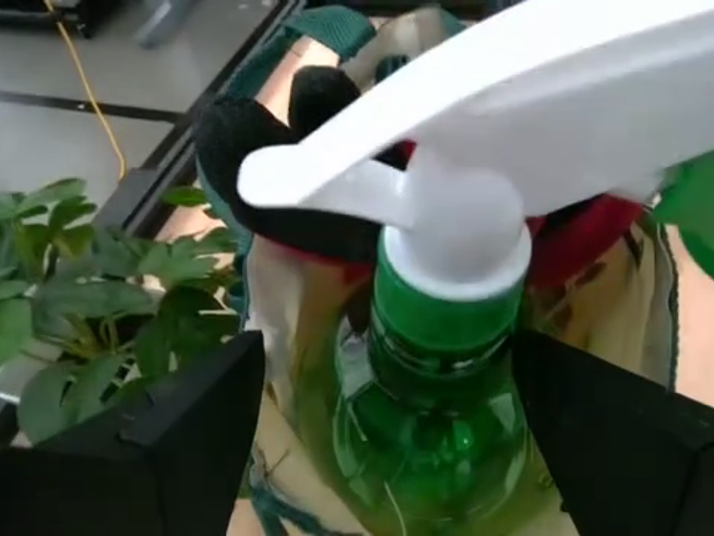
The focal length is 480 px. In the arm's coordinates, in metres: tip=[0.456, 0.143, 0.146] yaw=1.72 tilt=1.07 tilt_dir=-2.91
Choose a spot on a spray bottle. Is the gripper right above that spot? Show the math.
Spray bottle: at (640, 101)
Going straight down, the gripper lands at: (394, 357)
Offset right in the picture ≈ 0.036 m
Offset up in the picture ≈ 0.001 m
Picture right, in the arm's axes = (cos(yaw), sin(yaw)) = (cos(1.72), sin(1.72)) = (-0.149, 0.989)
Picture up, in the arm's axes = (-sin(yaw), cos(yaw)) = (-0.989, -0.149)
Move = offset right * picture right + offset up * picture up = 0.036 * (-0.149, 0.989) + 0.001 * (-0.989, -0.149) = (-0.006, 0.035) m
Target = tip + move = (0.456, 0.143) + (-0.006, 0.035) = (0.450, 0.178) m
Length of the move = sqrt((-0.006)^2 + 0.035^2) = 0.036 m
Lined up (within 0.02 m)? 0.036 >= 0.02, so no
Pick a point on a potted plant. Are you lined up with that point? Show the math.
Potted plant: at (33, 295)
Going straight down, the gripper lands at: (394, 357)
Offset right in the picture ≈ -0.133 m
Offset up in the picture ≈ 0.052 m
Picture right, in the arm's axes = (cos(yaw), sin(yaw)) = (cos(1.72), sin(1.72)) = (-0.149, 0.989)
Picture up, in the arm's axes = (-sin(yaw), cos(yaw)) = (-0.989, -0.149)
Move = offset right * picture right + offset up * picture up = -0.133 * (-0.149, 0.989) + 0.052 * (-0.989, -0.149) = (-0.032, -0.139) m
Target = tip + move = (0.456, 0.143) + (-0.032, -0.139) = (0.424, 0.004) m
Length of the move = sqrt((-0.032)^2 + (-0.139)^2) = 0.143 m
Lined up (within 0.02 m)? 0.143 >= 0.02, so no
